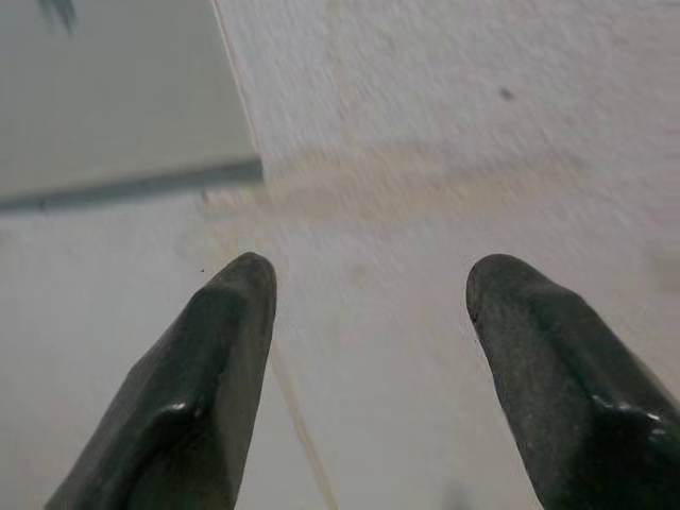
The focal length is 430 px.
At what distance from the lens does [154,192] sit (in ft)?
0.68

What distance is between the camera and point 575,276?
160 mm

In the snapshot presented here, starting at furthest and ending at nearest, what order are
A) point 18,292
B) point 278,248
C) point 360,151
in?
point 18,292 > point 278,248 > point 360,151

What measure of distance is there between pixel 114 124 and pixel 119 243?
0.224ft

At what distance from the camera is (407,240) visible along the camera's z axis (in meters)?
0.18

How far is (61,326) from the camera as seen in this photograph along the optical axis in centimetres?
29.1

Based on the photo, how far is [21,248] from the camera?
0.26 meters

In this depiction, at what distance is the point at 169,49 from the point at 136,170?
6.2 cm

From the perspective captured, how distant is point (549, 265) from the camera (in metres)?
0.16

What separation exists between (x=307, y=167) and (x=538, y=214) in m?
0.09

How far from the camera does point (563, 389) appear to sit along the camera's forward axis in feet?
0.20

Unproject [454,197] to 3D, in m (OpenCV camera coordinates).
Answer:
(0.043, -0.019, 0.161)

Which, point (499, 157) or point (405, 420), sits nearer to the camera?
point (499, 157)

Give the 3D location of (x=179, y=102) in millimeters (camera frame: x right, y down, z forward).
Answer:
(-67, -61, 178)

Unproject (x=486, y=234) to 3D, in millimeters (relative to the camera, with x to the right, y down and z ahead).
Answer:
(56, -5, 164)

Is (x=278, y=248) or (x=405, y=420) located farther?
(x=405, y=420)

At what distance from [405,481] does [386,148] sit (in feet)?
0.64

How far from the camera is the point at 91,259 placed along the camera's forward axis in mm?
245

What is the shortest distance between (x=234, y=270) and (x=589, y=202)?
12.4 centimetres

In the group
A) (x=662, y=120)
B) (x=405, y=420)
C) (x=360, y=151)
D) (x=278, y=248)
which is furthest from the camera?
(x=405, y=420)

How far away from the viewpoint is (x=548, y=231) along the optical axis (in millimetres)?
156

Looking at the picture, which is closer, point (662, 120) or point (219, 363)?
point (219, 363)

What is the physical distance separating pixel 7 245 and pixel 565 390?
0.32 m
